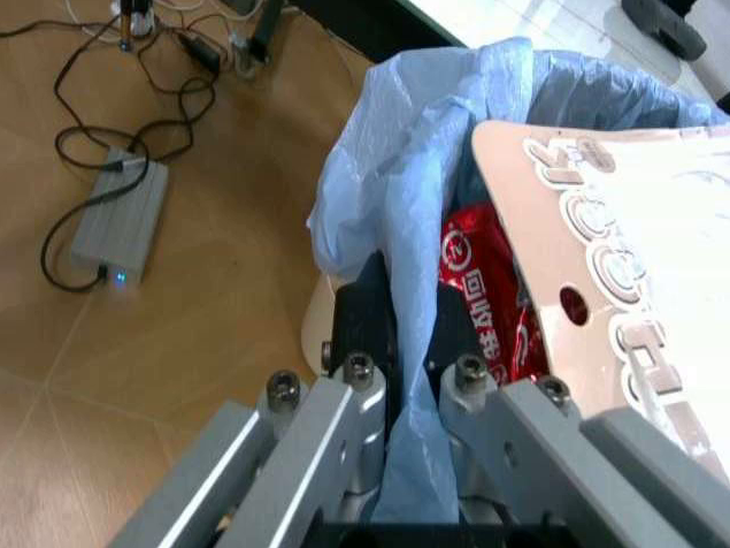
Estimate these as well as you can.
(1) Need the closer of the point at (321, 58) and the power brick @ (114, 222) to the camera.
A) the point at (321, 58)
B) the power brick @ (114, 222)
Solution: B
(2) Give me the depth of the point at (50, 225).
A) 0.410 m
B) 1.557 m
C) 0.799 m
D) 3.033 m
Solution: C
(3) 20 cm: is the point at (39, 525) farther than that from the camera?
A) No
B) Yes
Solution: B
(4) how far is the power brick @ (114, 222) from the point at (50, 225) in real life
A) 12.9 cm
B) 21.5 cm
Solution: A
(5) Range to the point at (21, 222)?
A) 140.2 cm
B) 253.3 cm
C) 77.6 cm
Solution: C
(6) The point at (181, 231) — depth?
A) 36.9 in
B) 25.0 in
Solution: A
